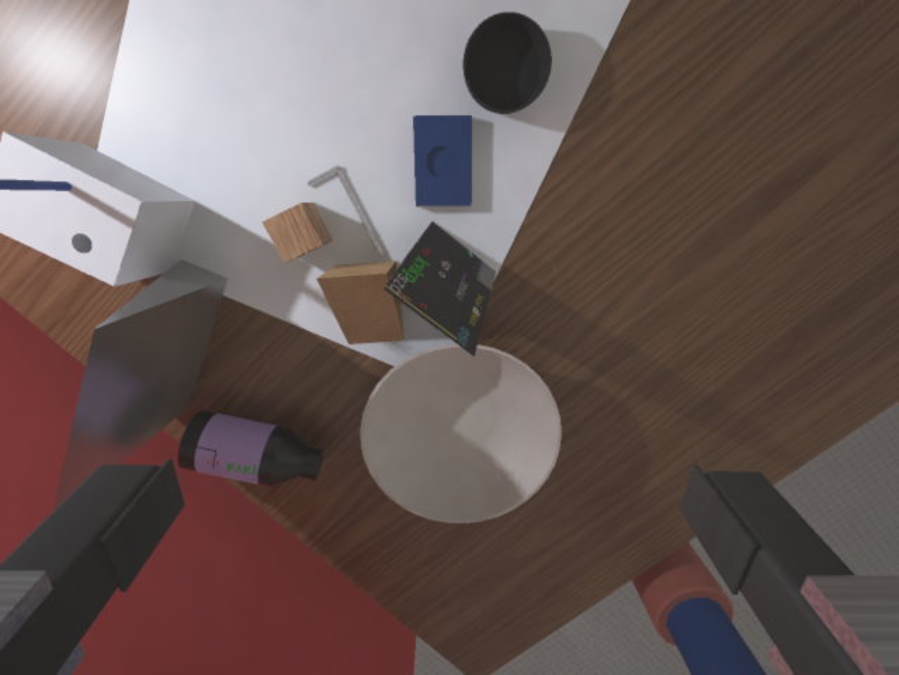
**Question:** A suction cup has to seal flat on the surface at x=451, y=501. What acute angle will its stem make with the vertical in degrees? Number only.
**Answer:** 52

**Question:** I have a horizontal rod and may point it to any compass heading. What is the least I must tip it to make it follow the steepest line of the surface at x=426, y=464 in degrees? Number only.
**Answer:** 33

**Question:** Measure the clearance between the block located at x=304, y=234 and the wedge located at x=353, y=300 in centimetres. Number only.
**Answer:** 2

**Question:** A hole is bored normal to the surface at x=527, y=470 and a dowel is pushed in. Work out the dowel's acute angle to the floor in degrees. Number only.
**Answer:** 38

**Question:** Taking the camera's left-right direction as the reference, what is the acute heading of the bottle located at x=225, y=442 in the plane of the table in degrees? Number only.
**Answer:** 14

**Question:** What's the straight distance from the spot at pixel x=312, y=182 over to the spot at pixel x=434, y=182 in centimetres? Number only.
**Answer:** 11

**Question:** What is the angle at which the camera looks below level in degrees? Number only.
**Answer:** 73

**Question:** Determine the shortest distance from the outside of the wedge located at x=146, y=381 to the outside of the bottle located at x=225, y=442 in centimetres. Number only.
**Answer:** 2

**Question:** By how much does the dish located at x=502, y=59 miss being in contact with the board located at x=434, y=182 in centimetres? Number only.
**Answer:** 1

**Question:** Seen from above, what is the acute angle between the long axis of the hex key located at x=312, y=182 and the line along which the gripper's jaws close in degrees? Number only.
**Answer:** 63

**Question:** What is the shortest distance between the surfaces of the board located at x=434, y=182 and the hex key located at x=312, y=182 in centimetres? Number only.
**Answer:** 4

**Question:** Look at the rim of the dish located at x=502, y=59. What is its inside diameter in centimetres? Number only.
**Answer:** 6

